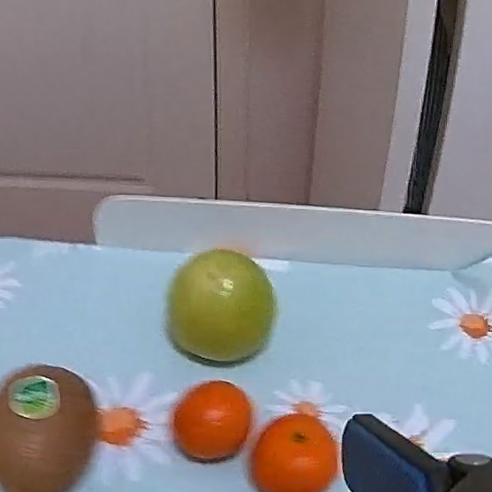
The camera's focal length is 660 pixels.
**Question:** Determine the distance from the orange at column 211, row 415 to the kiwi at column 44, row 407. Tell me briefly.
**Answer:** Roughly 7.0 cm in a straight line.

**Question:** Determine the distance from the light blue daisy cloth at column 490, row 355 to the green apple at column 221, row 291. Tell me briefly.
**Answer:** Roughly 15.2 cm in a straight line.

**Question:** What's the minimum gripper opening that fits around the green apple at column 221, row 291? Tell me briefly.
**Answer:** Close to 5.1 cm.

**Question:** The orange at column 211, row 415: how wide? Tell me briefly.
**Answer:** Something like 3.4 cm.

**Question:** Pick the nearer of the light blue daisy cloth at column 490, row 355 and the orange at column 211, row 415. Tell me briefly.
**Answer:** Going with the orange.

